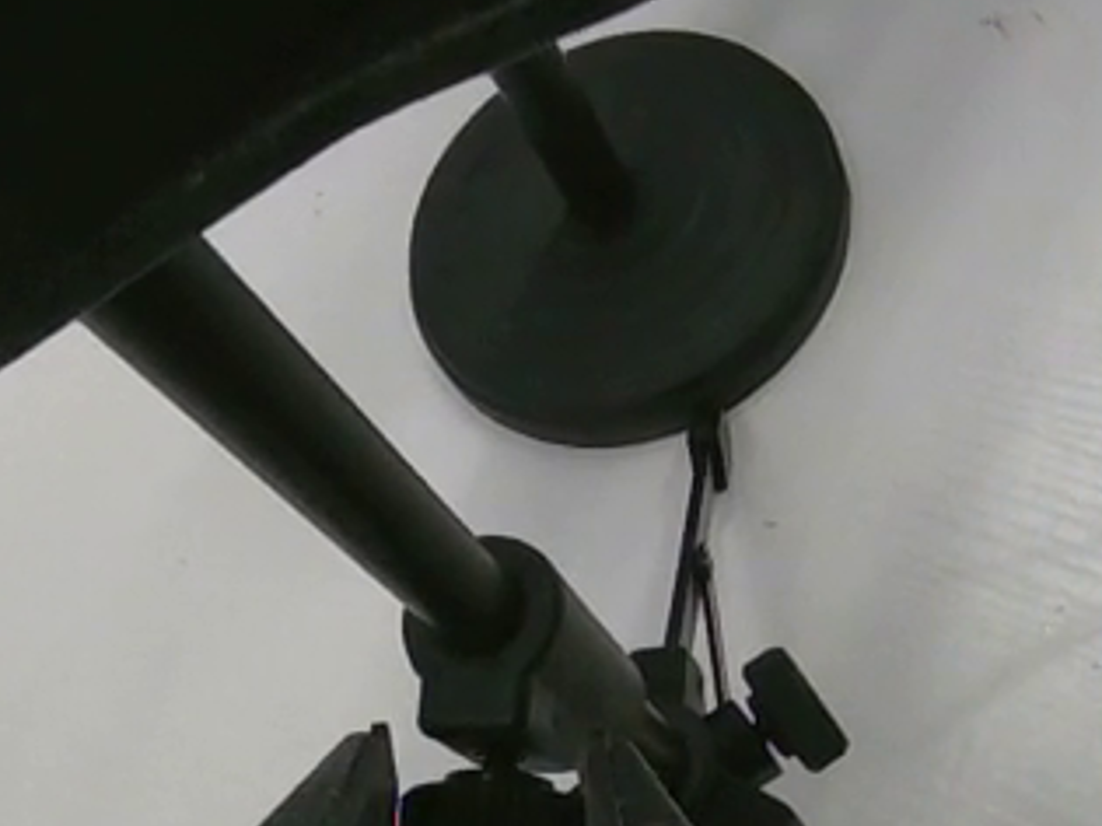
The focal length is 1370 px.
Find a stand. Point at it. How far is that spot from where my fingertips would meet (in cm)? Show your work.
Where the fingertips would meet: pixel (489, 777), depth ≈ 14.9 cm
Stand: pixel (634, 218), depth ≈ 34.0 cm
Ahead = object depth - fingertip depth = 34.0 - 14.9 = 19.1 cm
Right of the fingertips ≈ 2.8 cm
Down from the fingertips ≈ -11.5 cm
Distance = √(ahead² + right² + down²) = √(19.1² + 2.8² + (-11.5)²) = 22.5 cm
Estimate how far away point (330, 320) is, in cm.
38.4
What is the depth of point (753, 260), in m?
0.329
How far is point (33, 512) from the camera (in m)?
0.398
